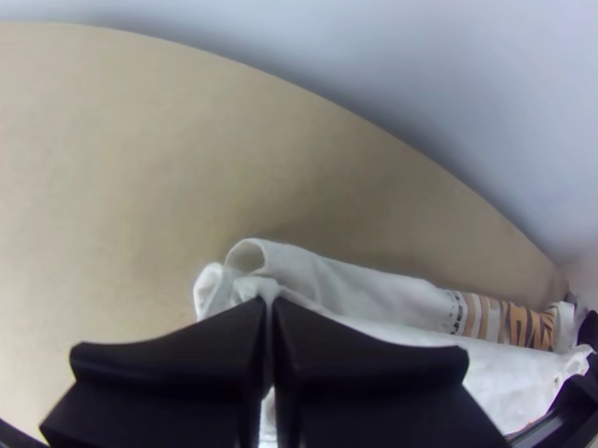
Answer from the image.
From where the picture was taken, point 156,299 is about 11.5 centimeters away.
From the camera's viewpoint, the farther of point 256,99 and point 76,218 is point 256,99.
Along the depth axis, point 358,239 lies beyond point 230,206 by 3.3 centimeters.
